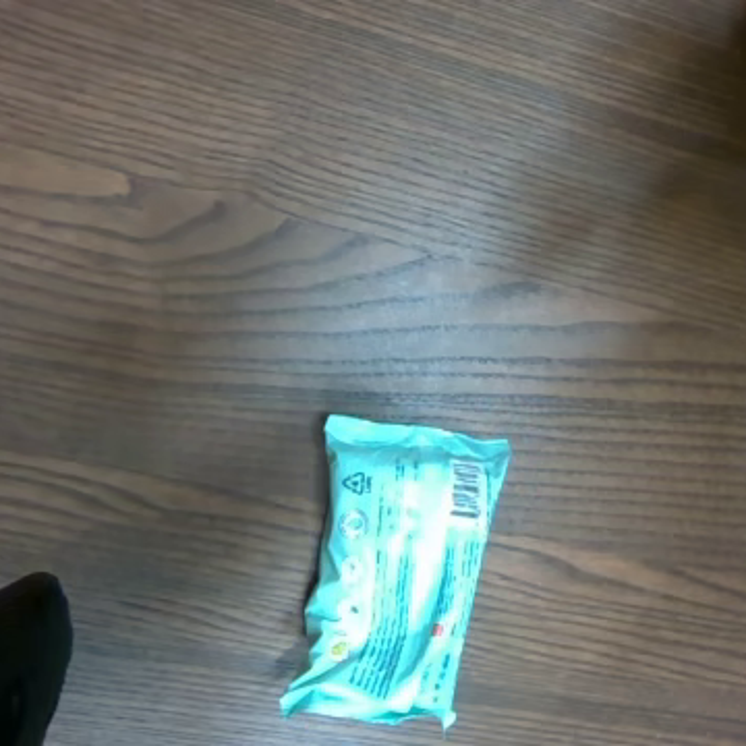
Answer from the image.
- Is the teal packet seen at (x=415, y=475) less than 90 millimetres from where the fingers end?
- no
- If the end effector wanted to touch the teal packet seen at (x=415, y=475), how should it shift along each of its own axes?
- right: 2 millimetres, down: 92 millimetres, forward: 168 millimetres
